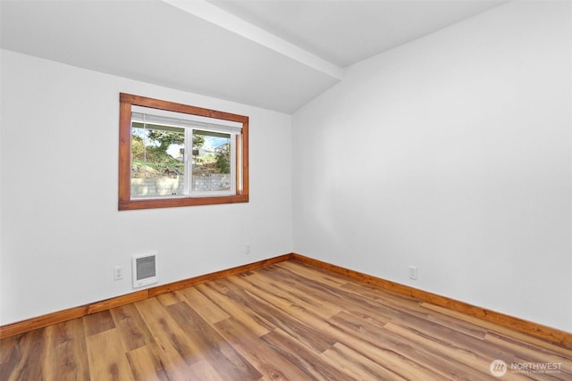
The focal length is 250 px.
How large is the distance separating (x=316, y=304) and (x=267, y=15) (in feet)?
8.45

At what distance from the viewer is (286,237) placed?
3691 millimetres

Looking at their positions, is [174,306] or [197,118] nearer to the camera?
[174,306]

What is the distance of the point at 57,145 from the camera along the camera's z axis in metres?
2.01

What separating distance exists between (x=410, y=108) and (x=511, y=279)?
166cm

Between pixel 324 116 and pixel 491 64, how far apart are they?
5.56ft

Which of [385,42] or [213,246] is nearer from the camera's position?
[385,42]

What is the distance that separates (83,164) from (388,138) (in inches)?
113

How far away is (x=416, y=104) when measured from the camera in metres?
2.38

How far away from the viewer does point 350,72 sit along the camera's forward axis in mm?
2934

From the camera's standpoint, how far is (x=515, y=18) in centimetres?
185

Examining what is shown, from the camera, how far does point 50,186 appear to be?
1982mm

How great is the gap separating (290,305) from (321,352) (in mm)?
671

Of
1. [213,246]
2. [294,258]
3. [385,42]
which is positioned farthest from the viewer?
[294,258]

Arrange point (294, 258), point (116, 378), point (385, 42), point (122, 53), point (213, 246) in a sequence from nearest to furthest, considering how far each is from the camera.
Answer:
point (116, 378), point (122, 53), point (385, 42), point (213, 246), point (294, 258)

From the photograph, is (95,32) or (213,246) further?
(213,246)

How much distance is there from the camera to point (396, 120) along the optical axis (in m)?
2.53

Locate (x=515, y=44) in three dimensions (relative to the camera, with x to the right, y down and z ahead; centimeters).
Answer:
(171, -109, 185)

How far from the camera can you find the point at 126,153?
232 cm

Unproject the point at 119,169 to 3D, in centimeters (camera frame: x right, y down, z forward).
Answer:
(-154, -20, 229)

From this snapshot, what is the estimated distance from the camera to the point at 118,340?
5.82ft

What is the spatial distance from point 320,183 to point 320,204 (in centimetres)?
29

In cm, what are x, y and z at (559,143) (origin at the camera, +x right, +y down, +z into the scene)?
(187, -32, 170)
